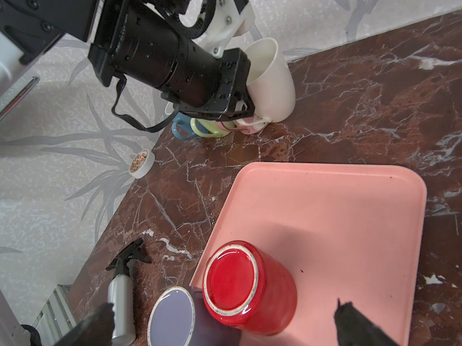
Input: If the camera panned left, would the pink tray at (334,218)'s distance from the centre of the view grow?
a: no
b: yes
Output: b
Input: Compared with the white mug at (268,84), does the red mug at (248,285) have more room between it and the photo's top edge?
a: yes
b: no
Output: a
